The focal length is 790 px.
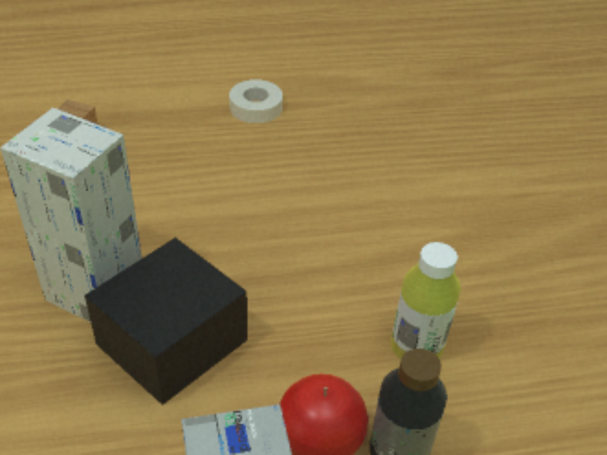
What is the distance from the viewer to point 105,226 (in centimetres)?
67.8

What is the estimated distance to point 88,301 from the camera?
67.9 centimetres

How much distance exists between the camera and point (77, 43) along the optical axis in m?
1.107

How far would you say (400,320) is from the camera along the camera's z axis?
0.705m

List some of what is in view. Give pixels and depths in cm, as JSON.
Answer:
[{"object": "bottle", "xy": [428, 301], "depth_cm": 66.9}, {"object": "box", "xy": [74, 204], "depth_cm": 63.5}]

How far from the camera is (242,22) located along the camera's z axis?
116.4 cm

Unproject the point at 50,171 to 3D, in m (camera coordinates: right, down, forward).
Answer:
(-0.199, -0.044, 0.623)

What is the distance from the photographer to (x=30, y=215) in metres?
0.679

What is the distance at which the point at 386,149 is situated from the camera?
3.155ft

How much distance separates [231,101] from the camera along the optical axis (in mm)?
988

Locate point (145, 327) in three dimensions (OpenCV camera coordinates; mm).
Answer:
(-132, 84, 655)
